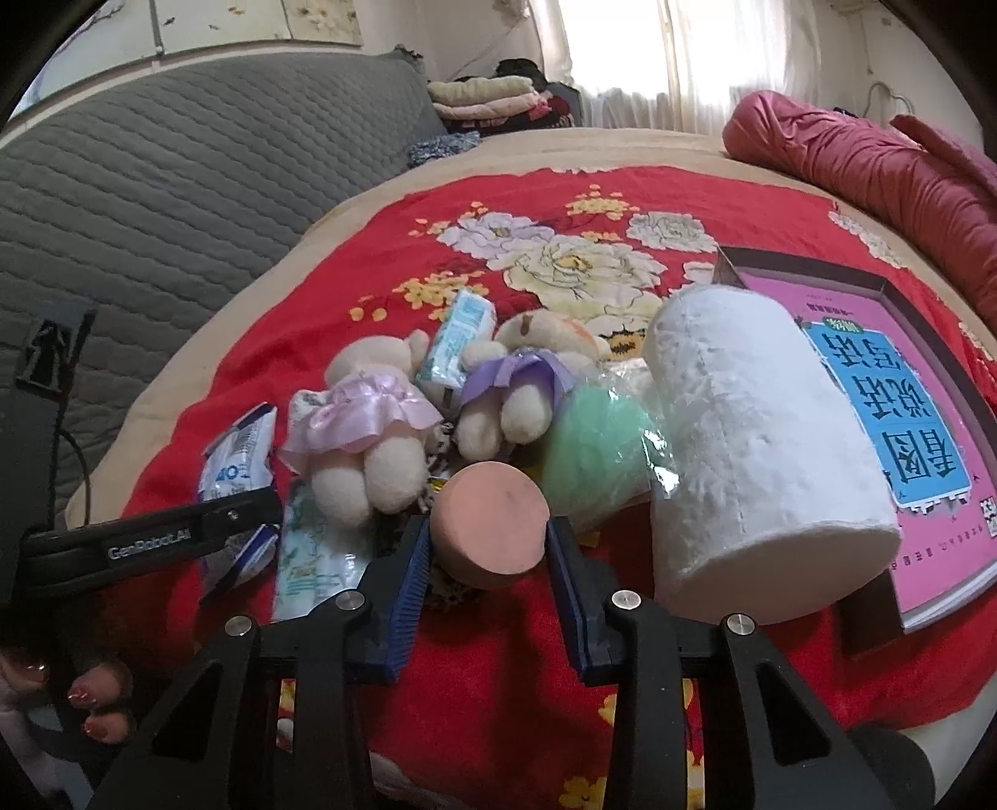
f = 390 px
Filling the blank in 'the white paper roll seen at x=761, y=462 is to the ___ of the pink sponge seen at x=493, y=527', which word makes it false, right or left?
left

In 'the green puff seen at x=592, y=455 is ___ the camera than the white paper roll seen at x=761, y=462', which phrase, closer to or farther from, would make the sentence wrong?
closer to

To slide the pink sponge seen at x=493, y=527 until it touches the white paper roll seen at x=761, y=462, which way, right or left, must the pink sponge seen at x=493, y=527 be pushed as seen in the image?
right

